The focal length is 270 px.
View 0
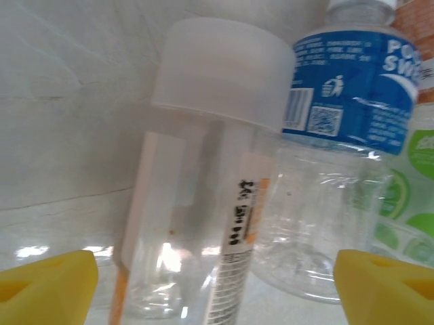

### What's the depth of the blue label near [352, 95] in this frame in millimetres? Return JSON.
{"value_mm": 109}

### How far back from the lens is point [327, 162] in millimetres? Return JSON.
{"value_mm": 124}

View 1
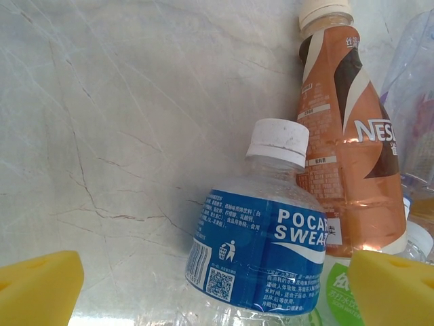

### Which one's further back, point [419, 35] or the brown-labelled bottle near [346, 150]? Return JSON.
{"value": "point [419, 35]"}

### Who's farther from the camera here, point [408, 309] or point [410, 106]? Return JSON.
{"value": "point [410, 106]"}

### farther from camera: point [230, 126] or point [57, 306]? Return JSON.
{"value": "point [230, 126]"}

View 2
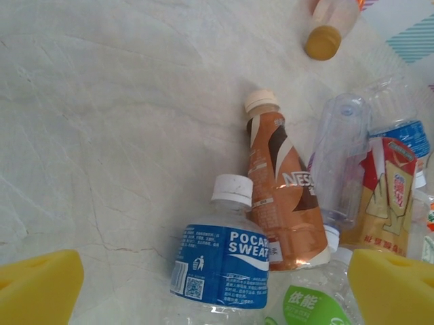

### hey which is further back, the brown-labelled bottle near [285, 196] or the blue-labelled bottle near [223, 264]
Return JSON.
{"value": "brown-labelled bottle"}

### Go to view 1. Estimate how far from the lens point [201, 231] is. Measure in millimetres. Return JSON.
{"value_mm": 127}

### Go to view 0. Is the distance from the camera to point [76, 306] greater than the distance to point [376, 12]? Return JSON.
{"value": false}

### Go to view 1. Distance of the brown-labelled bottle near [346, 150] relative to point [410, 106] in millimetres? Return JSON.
{"value_mm": 150}

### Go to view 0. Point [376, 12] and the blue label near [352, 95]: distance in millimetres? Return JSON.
{"value_mm": 49}

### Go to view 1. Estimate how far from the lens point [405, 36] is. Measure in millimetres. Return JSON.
{"value_mm": 242}

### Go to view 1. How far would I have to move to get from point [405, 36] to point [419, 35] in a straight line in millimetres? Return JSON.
{"value_mm": 21}

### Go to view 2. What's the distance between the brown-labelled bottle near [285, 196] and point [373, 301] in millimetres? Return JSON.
{"value_mm": 129}

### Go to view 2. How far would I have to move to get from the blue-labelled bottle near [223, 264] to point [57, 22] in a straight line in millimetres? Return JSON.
{"value_mm": 211}

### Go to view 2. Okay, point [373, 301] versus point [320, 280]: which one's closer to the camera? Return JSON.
{"value": "point [373, 301]"}

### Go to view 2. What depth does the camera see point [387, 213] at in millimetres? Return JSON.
{"value_mm": 270}

